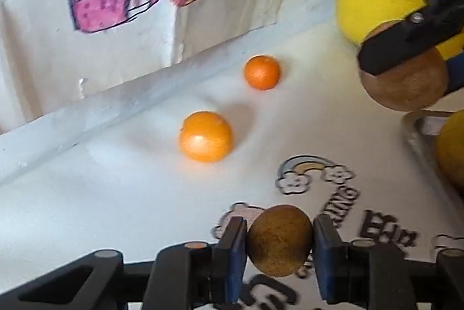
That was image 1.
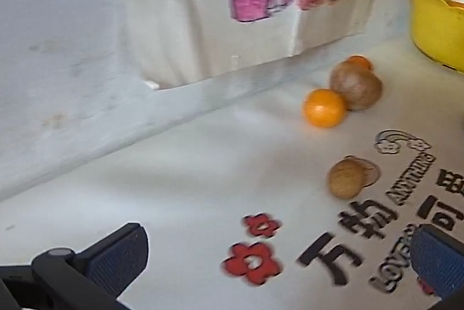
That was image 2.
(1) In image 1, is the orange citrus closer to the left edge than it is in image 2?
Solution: yes
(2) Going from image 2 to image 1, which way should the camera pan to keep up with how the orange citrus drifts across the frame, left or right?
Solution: left
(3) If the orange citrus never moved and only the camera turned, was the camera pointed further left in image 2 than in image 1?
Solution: yes
